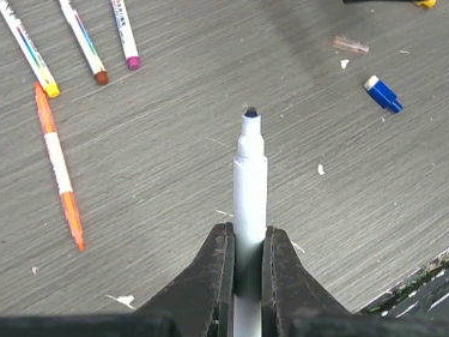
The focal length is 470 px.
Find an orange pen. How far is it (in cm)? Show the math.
Location: (42, 103)
Opposite edges: (36, 83), (82, 249)
Apparent size = √((82 − 36)² + (249 − 83)²) = 172 px
Actual size ≈ 13.6 cm
Distance = focal length × actual size / apparent size = 470 × 13.6 / 172 = 37.2 cm
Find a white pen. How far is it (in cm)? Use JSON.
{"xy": [249, 163], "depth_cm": 12.4}
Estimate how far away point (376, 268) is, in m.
0.391
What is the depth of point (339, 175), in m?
0.404
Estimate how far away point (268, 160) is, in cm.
39.4
